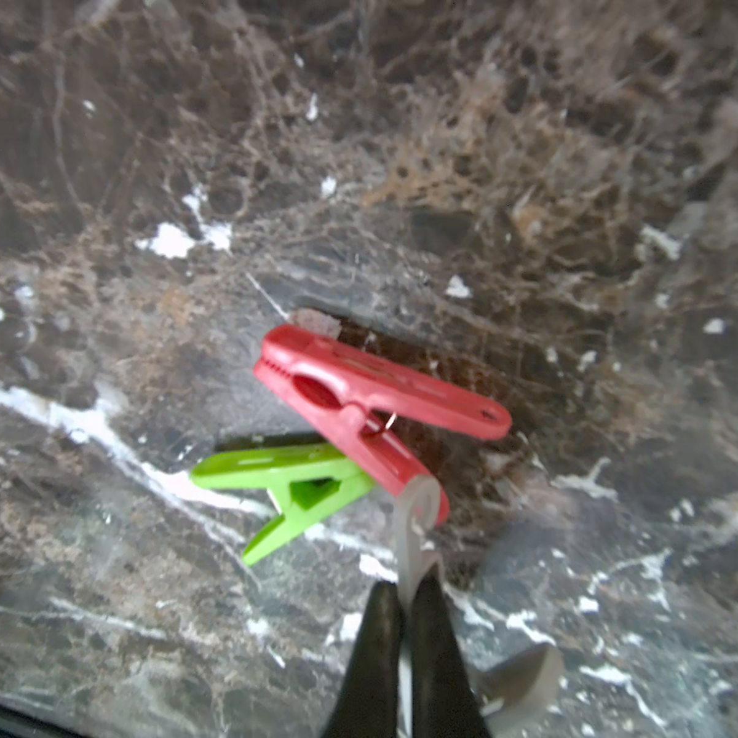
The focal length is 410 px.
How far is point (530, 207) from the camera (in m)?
0.08
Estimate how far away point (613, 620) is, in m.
0.11
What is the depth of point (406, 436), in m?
0.10
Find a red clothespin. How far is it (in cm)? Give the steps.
Location: (336, 382)
Edge pixels: (356, 463), (394, 363)
Apparent span = sqrt((394 - 356)**2 + (463 - 363)**2) = 107 px
Actual span ~ 2.3 cm
Depth = focal length * actual span / apparent span = 410 * 2.3 / 107 = 8.8 cm
